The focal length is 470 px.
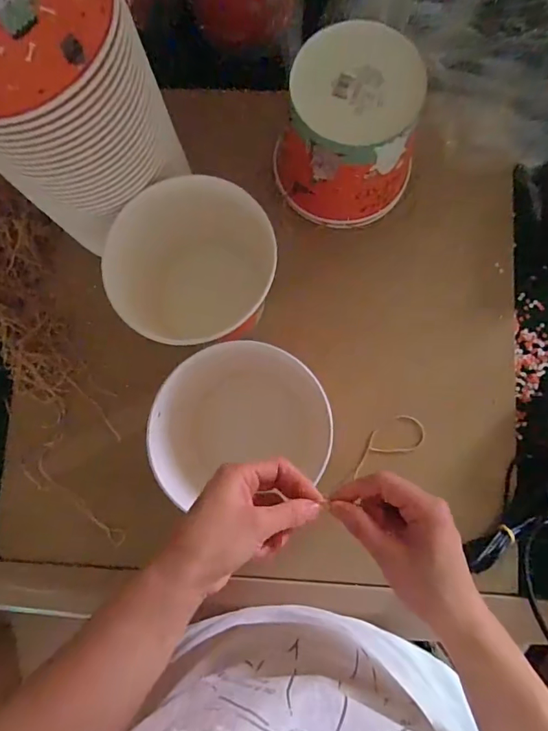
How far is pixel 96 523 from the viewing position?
546mm

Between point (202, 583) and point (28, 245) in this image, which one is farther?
point (28, 245)

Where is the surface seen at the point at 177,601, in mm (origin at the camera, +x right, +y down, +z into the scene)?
(-60, 148, 293)

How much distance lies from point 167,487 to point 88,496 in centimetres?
19.3

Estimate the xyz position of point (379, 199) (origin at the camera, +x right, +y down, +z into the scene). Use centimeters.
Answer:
(12.4, -19.4, 54.7)

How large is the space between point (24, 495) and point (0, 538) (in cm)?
5.6

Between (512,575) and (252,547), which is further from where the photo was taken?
(512,575)

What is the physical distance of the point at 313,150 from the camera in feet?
1.55

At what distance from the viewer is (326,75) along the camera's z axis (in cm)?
45.5

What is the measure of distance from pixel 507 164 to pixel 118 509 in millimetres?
623

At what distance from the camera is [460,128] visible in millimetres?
578

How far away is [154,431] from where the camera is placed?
1.389 ft

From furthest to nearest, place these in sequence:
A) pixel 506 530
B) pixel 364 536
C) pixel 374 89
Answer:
pixel 506 530 → pixel 374 89 → pixel 364 536

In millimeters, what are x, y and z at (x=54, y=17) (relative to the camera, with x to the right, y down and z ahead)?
(-132, -209, 281)

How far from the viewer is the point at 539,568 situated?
50.4 centimetres

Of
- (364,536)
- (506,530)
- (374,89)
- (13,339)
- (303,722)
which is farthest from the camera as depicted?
(13,339)

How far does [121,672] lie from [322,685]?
0.13 metres

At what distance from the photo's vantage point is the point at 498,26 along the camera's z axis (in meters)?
0.56

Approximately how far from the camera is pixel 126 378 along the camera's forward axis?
560mm

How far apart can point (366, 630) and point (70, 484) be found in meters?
0.36

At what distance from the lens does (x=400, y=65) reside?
0.45 m

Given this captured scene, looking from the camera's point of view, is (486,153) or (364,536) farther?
(486,153)

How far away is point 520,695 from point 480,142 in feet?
1.85
